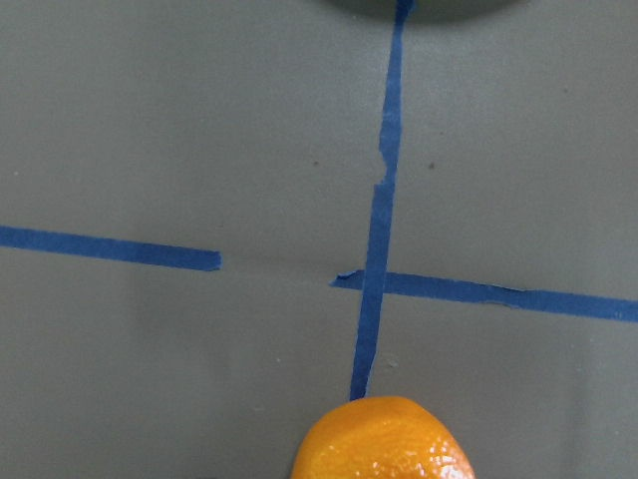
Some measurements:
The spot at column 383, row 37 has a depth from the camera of 22 centimetres.
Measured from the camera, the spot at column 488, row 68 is 22 centimetres away.
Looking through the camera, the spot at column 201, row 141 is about 22 centimetres away.
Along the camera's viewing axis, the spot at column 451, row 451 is 17 centimetres out.
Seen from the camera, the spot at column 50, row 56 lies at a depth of 23 centimetres.
